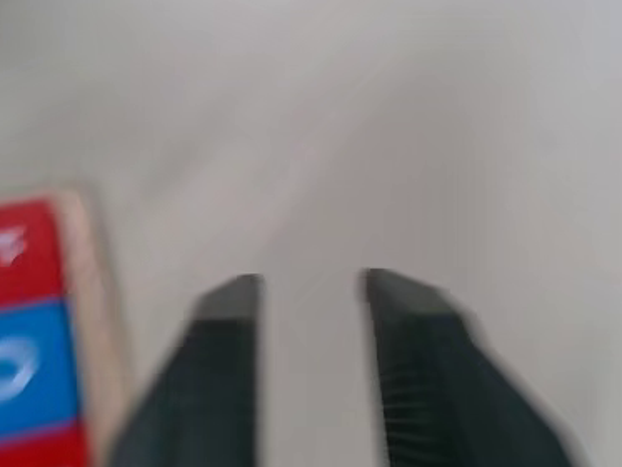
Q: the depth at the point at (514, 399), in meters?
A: 0.070
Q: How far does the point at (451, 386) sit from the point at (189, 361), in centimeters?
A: 2.8
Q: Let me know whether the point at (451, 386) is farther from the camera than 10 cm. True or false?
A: false
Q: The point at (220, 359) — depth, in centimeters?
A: 7.2
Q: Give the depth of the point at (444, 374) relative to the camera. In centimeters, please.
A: 7.1
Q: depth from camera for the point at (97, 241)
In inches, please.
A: 6.8
